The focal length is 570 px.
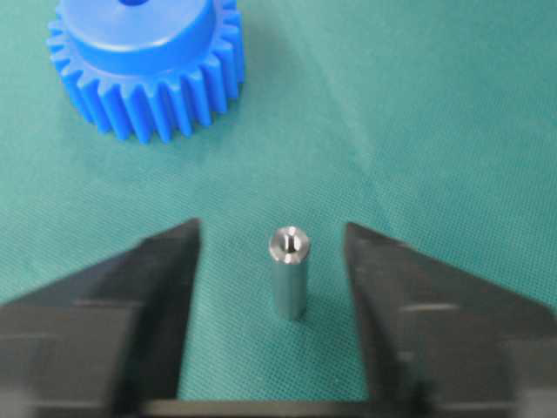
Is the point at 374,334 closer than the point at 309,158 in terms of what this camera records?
Yes

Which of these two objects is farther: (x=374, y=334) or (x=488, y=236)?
(x=488, y=236)

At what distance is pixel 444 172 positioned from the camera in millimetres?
229

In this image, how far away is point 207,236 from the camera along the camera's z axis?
0.218 metres

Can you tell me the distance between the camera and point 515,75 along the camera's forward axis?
9.98 inches

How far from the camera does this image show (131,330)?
0.307 feet

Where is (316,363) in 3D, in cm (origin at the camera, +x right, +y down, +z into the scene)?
(1.4, 5.0, 19.4)

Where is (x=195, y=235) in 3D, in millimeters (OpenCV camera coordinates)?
(-20, 4, 140)

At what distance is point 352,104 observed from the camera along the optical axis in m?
0.247

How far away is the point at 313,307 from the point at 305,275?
1.34 inches

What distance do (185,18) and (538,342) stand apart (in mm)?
177

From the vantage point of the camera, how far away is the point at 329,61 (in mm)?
259

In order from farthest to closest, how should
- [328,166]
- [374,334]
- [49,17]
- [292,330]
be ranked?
[49,17]
[328,166]
[292,330]
[374,334]

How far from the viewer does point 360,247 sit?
134 mm

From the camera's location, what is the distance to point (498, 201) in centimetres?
22.2

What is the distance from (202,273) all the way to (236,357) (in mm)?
34

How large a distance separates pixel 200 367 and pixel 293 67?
14.0 cm

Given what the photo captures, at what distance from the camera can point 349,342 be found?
197 millimetres

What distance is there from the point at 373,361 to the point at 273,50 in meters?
0.175

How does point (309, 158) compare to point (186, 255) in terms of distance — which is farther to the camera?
point (309, 158)

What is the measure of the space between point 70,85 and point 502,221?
0.589ft

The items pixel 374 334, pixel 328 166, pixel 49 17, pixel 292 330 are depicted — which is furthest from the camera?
pixel 49 17

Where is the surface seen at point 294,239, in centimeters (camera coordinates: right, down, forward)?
(0.5, 0.6, 15.9)
